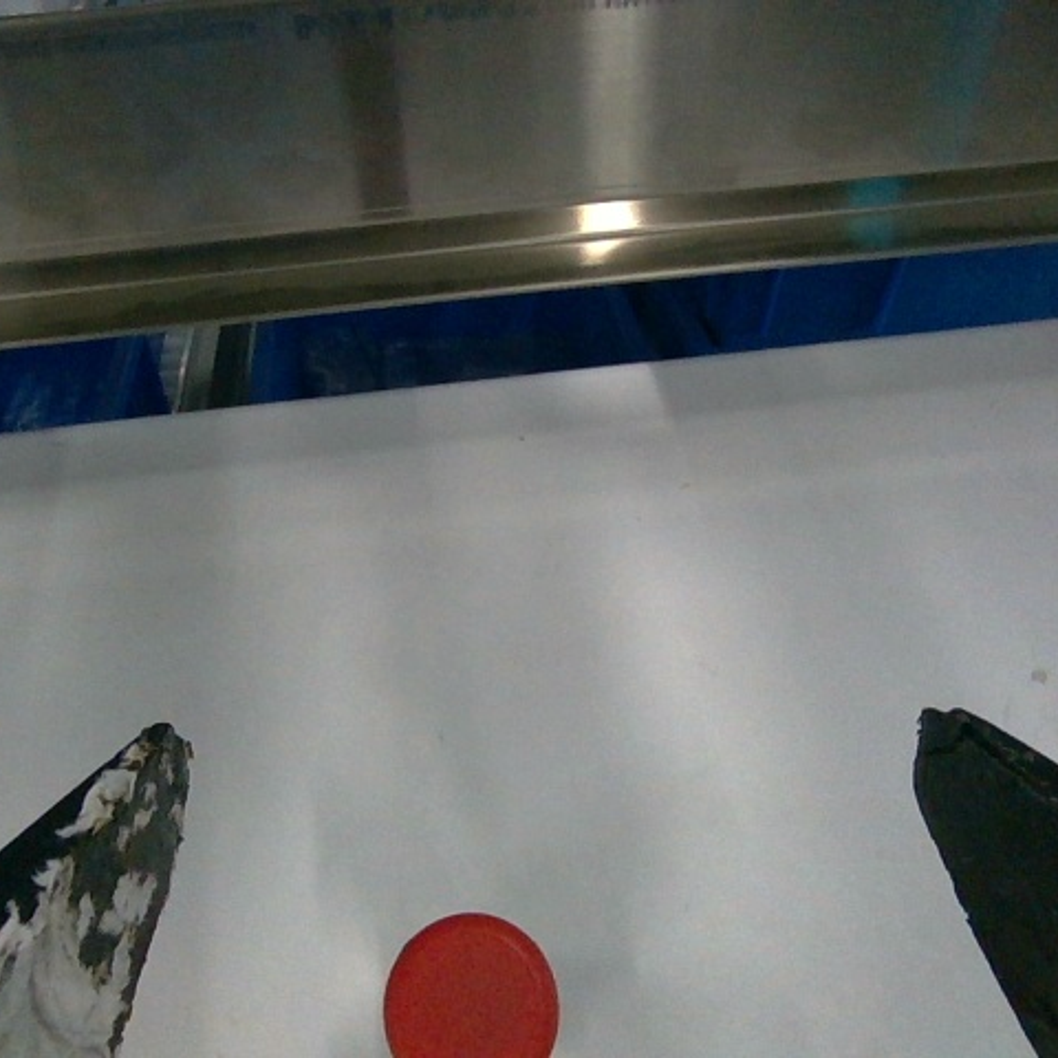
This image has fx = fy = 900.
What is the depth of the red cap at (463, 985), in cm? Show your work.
True span ~ 3.6 cm
Opposite edges: (386, 985), (556, 985)
Apparent span = 556 - 386 = 170 px
Depth = focal length * true span / apparent span = 900 * 3.6 / 170 = 19.1 cm
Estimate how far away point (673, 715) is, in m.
0.31
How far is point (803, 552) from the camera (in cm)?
34.5
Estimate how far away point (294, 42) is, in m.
0.24
